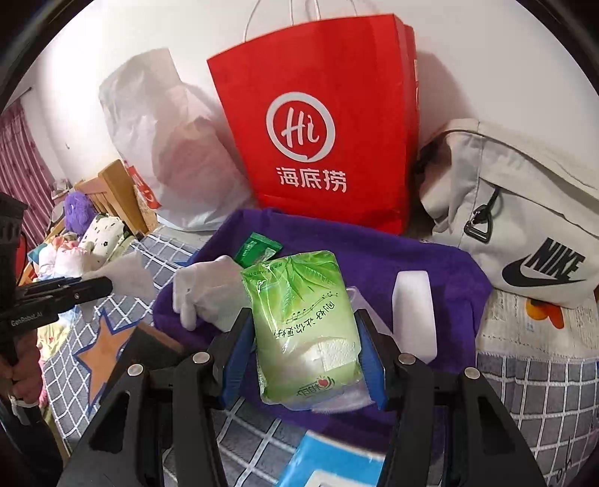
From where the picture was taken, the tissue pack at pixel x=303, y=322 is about 0.104 m away.
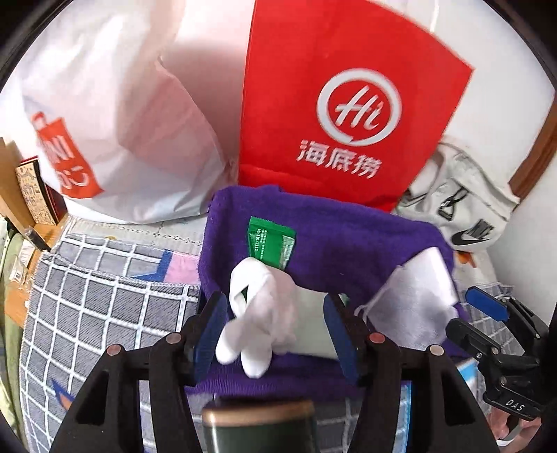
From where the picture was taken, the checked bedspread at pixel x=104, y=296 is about 0.174 m away.
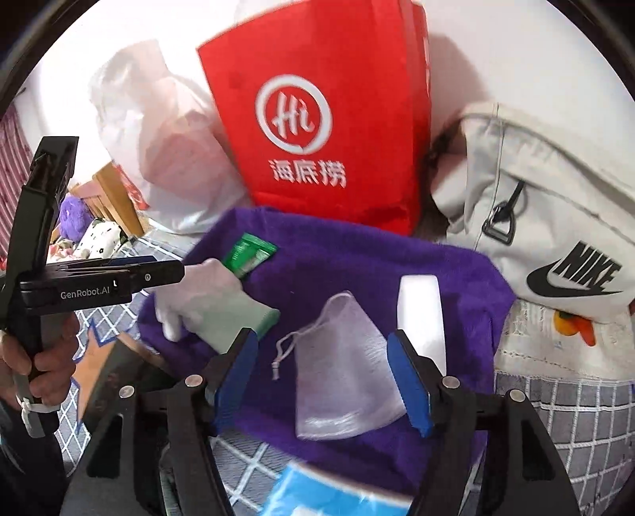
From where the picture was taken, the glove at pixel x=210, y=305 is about 0.223 m away.
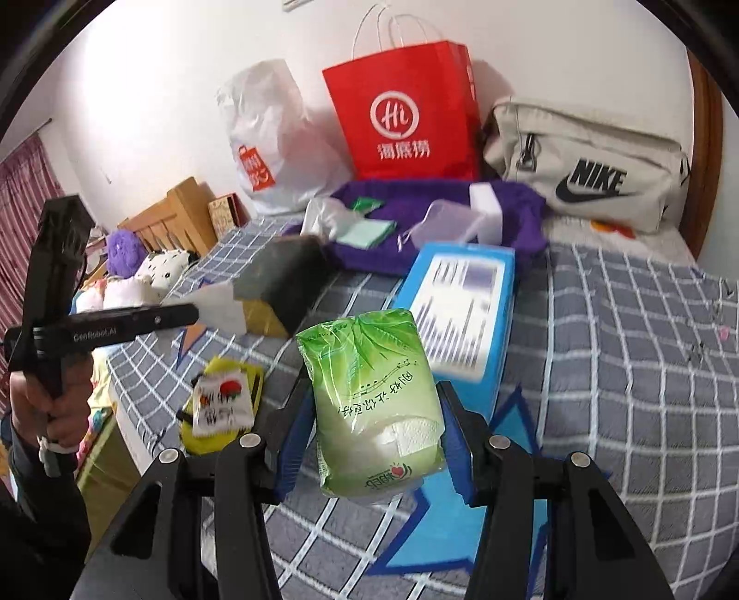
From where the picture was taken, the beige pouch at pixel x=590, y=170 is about 0.277 m away.
